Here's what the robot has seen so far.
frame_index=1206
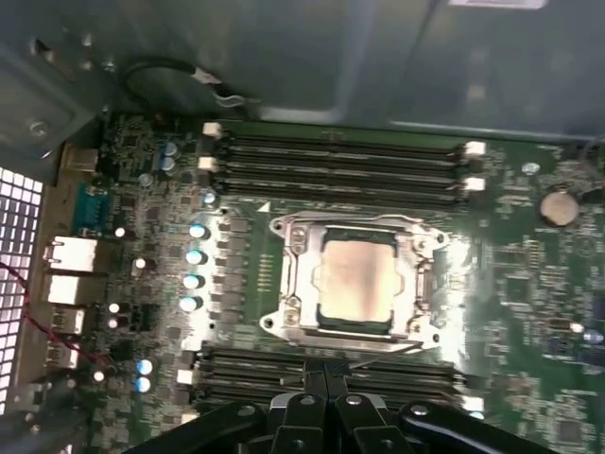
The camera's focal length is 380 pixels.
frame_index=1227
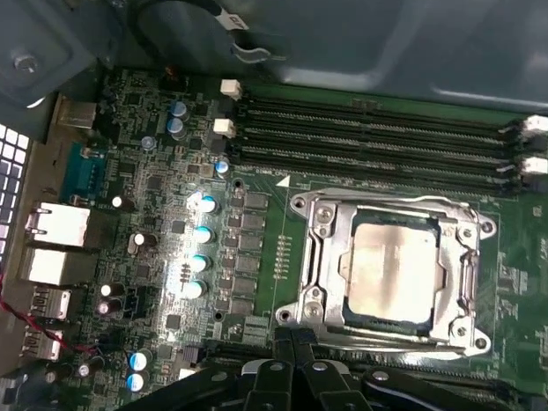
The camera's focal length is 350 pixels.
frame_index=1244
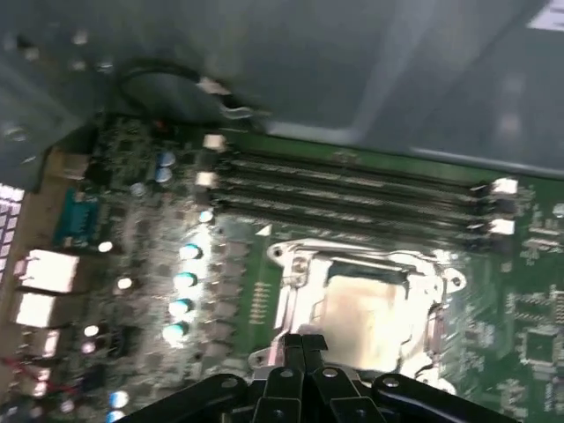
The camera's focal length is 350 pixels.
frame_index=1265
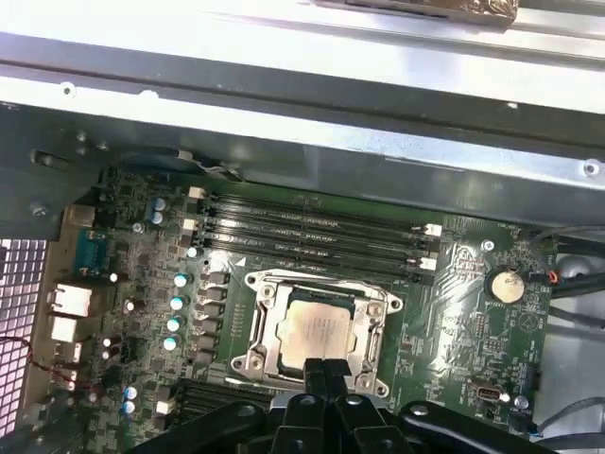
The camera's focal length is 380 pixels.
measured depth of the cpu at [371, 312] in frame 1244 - 17.5 cm
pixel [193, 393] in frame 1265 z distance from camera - 24.6 cm
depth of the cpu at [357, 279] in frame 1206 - 21.0 cm
